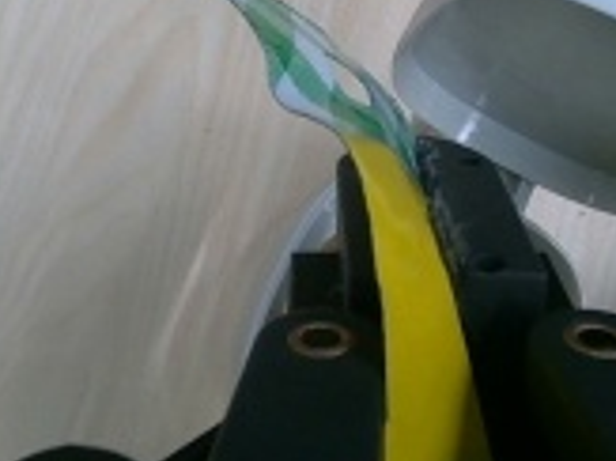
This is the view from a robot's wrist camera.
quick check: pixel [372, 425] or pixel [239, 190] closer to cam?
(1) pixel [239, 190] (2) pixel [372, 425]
(2) pixel [372, 425]
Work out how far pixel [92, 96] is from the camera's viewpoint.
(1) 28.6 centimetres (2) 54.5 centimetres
(1) 28.6 centimetres
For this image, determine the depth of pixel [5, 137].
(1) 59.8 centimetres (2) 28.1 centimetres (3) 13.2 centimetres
(2) 28.1 centimetres
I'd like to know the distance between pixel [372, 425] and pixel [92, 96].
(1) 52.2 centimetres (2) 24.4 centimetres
(2) 24.4 centimetres
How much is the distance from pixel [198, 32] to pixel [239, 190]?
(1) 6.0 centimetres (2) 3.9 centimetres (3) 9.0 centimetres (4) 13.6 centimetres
(1) 6.0 centimetres
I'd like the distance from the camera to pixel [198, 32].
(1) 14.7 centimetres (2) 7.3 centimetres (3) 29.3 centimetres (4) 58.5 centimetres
(3) 29.3 centimetres
